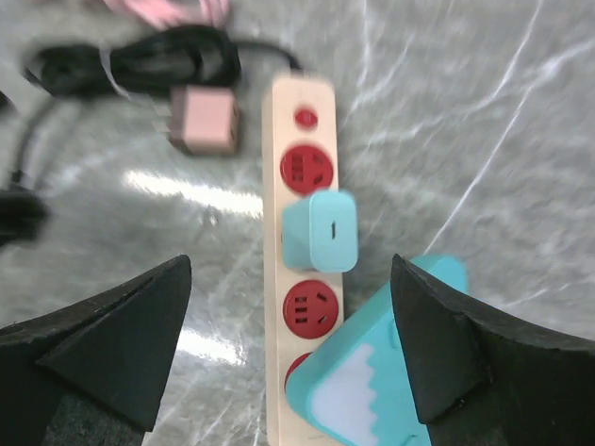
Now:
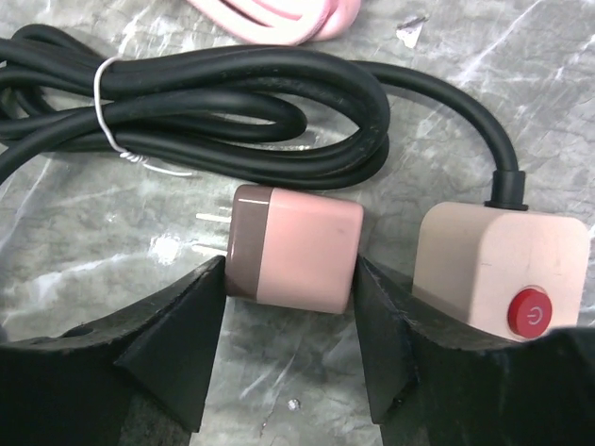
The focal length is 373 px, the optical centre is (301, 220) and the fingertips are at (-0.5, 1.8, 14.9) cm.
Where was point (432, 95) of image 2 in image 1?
[264, 47]
